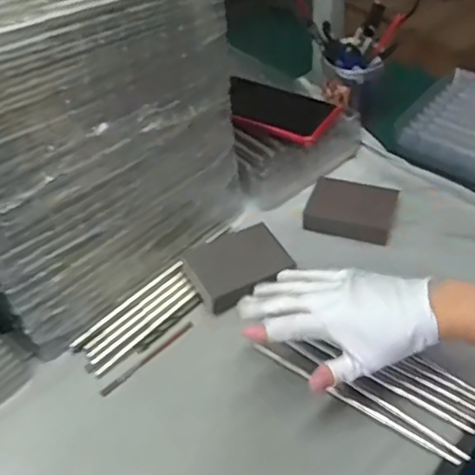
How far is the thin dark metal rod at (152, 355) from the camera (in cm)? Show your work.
Edges: (100, 395), (191, 322)
True size ≈ 11.1 cm
Apparent size = √((191 - 100)² + (395 - 322)²) = 117 px
Focal length ≈ 580 px
Depth = focal length × true size / apparent size = 580 × 11.1 / 117 = 55.0 cm
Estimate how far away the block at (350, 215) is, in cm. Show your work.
Edges: (307, 201), (394, 219)
True size ≈ 10.0 cm
Apparent size = √((394 - 307)² + (219 - 201)²) = 89 px
Depth = focal length × true size / apparent size = 580 × 10.0 / 89 = 65.2 cm
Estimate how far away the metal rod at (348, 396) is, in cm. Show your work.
Edges: (270, 343), (467, 460)
True size ≈ 20.2 cm
Apparent size = √((467 - 270)² + (460 - 343)²) = 229 px
Depth = focal length × true size / apparent size = 580 × 20.2 / 229 = 51.2 cm
